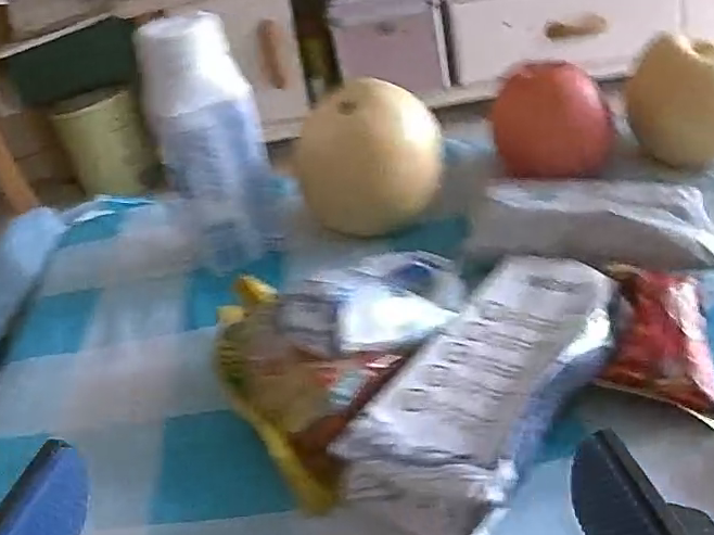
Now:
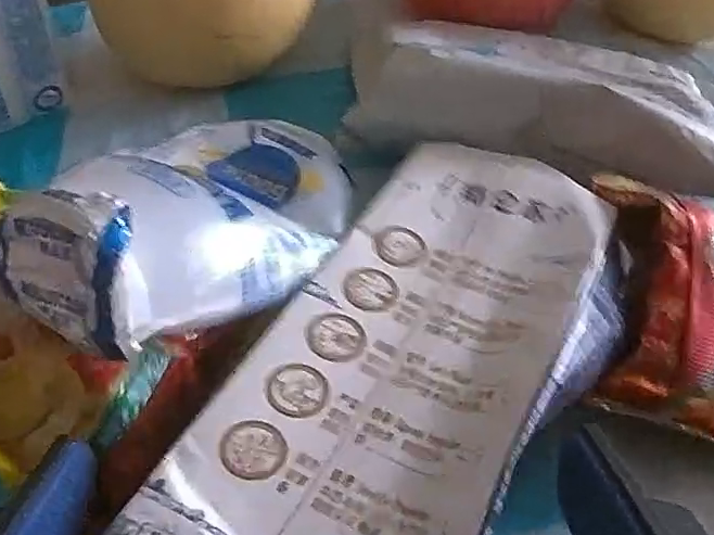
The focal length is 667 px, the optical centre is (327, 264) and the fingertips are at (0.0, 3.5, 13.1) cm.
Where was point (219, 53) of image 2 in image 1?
[382, 212]
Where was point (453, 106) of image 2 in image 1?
[522, 234]
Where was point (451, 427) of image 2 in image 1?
[510, 386]
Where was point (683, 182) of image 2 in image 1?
[665, 263]
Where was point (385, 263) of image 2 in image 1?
[483, 318]
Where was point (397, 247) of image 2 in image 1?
[489, 311]
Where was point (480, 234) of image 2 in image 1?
[534, 302]
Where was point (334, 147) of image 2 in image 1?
[455, 262]
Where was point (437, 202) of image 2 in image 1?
[512, 286]
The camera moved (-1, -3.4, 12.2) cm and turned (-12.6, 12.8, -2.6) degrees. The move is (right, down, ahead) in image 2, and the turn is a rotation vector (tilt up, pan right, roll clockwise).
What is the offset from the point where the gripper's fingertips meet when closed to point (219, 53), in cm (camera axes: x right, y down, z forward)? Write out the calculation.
In image 1: (382, 212)
Lens distortion: too large to triangulate
Depth by eye ≈ 20.2 cm
Right of the camera ≈ -3.4 cm
Down from the camera ≈ -6.7 cm
From the fingertips = (right, down, depth) - fingertips = (-3.4, -6.7, 20.2) - (0.0, 3.5, 13.1) = (-3.4, -10.2, 7.1) cm
Between the fingers? no
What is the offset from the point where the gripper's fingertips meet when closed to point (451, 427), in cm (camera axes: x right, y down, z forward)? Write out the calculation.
In image 1: (510, 386)
Lens distortion: small
With the camera's turn undone = (510, 386) rotated by (12.6, -12.8, 2.6) degrees = (352, 240)
Shift in y = 240 - 427 = -187 px
Pixels from centre = 240 - 264 = -24 px
Depth = (focal length · move down - pixels from centre · move ahead) / shift = (667 · (-3.4) - (-24) · 12.2) / (-187) = (-2267.8 - (-292.8)) / (-187) = -1975 / (-187) = 10.6 cm
Right of the camera = (x - centre x) · depth / focal length = (451 - 327) · 10.6 / 667 = 2.0 cm
Down from the camera = (y - centre y) · depth / focal length = (427 - 264) · 10.6 / 667 = 2.6 cm
From the fingertips = (right, down, depth) - fingertips = (2.0, 2.6, 10.6) - (0.0, 3.5, 13.1) = (2.0, -0.9, -2.5) cm
Between the fingers? maybe
